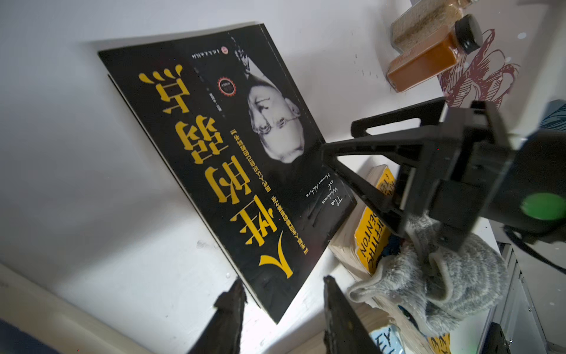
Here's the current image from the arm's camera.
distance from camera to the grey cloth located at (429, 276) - 20.5 centimeters
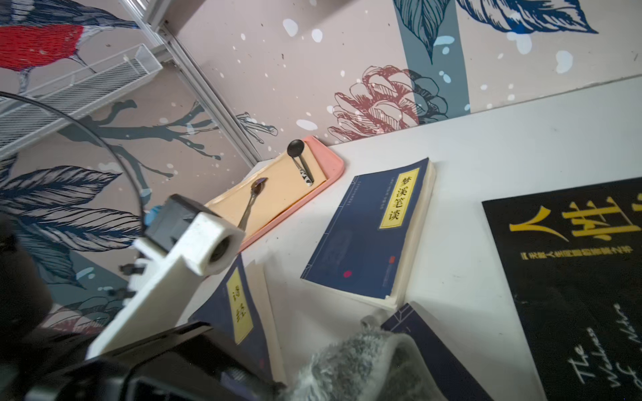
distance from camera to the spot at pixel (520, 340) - 15.4 centimeters
